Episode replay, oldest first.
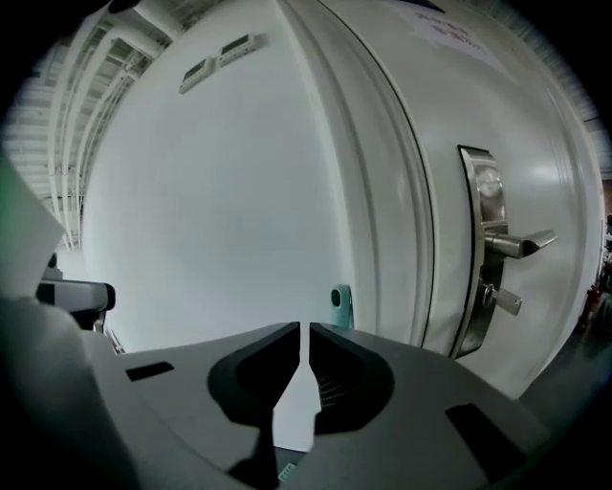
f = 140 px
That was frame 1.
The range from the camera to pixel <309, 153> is 156 mm.
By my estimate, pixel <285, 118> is 154 mm from the camera.
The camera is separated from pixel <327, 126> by 124 mm.
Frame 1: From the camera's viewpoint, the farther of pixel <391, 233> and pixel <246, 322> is pixel <246, 322>.
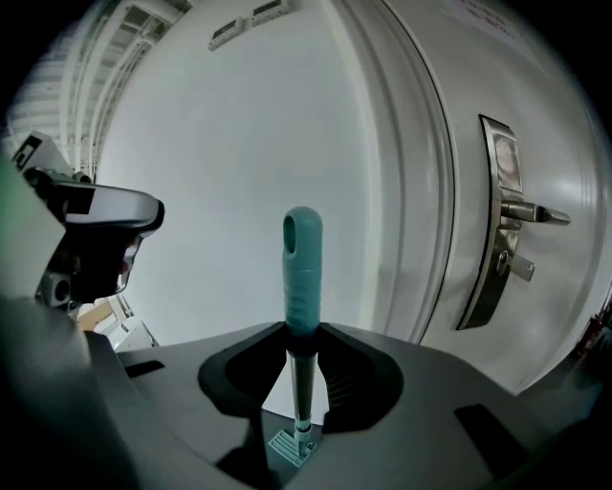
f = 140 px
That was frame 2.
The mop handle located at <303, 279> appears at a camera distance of 85 mm.
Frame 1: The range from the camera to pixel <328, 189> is 158 mm.
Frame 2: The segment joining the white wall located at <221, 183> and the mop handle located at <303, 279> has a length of 217 mm.
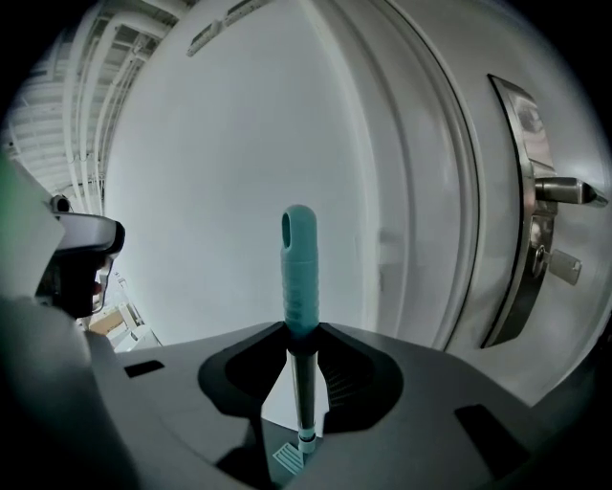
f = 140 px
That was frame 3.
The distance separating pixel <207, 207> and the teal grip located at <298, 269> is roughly 180 mm.
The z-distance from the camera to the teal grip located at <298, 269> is 85 mm.
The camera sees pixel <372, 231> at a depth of 111 mm.
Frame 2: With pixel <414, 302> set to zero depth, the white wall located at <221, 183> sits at 41 mm.
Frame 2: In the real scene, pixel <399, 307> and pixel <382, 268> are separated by 69 mm, point to point.
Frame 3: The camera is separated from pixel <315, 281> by 88 mm.
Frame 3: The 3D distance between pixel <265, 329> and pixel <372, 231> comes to 108 mm.
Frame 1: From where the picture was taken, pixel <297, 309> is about 185 mm away.
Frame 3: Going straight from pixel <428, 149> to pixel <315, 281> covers 125 mm.
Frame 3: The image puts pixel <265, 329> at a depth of 85 mm.
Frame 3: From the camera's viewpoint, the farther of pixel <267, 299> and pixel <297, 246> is pixel <267, 299>.
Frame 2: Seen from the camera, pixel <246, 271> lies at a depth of 229 mm.
